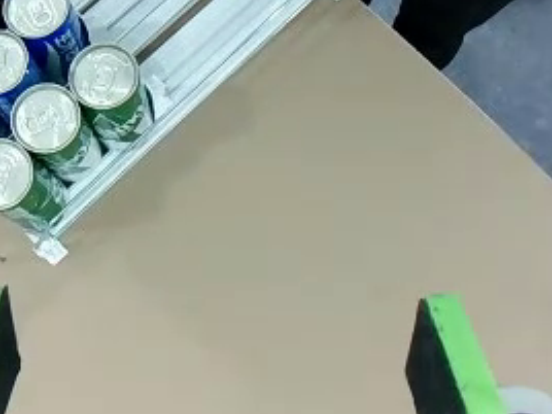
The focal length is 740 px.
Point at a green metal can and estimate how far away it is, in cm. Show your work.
Location: (48, 124)
Opposite edges: (35, 154), (79, 110)
Size in the image = sqrt((79 - 35)^2 + (154 - 110)^2) = 62 px
Real size ≈ 4.5 cm
Distance = focal length * real size / size in the image = 740 * 4.5 / 62 = 53.7 cm
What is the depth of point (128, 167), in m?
0.660
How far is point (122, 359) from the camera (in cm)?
61.1
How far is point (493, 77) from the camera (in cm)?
161.2
